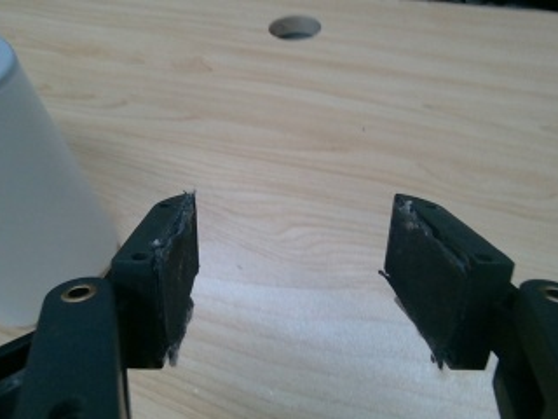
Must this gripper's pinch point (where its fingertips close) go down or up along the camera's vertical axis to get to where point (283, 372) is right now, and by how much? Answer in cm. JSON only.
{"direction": "down", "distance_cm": 6.5}

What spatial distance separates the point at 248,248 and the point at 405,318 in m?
0.086

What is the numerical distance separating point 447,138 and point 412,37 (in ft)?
0.439

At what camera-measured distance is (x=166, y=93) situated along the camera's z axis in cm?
30.1

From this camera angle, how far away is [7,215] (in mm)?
138

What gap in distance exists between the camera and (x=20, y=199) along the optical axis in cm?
13.9

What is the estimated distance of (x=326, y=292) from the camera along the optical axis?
0.621ft

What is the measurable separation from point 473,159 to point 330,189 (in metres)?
0.093

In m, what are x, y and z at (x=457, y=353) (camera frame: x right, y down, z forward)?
(0.036, 0.029, 0.077)

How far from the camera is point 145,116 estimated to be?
0.931 ft

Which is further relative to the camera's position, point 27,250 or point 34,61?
point 34,61

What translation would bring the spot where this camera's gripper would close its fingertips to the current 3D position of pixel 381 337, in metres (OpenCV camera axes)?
(0.042, 0.052, 0.062)

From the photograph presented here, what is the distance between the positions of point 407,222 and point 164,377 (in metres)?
0.131

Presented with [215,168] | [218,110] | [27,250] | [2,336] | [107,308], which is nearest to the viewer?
[107,308]

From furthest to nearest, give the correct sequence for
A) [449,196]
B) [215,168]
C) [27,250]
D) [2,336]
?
[215,168] → [449,196] → [2,336] → [27,250]

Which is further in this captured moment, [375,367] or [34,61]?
[34,61]

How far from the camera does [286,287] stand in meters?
0.192

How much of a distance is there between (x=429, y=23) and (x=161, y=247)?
1.201ft

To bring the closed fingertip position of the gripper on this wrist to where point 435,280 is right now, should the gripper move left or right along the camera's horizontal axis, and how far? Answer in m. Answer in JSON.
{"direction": "right", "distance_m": 0.029}

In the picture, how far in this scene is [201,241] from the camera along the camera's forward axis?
210mm

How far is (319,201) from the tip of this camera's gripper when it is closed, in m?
0.115

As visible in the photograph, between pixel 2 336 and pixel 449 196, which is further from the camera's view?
pixel 449 196

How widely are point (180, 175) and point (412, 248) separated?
18.3 centimetres

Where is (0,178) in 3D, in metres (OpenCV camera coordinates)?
(-0.098, -0.011, 0.129)

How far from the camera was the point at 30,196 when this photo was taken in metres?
0.143

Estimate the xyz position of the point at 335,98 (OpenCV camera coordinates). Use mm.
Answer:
(42, -83, 287)

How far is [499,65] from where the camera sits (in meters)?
0.305
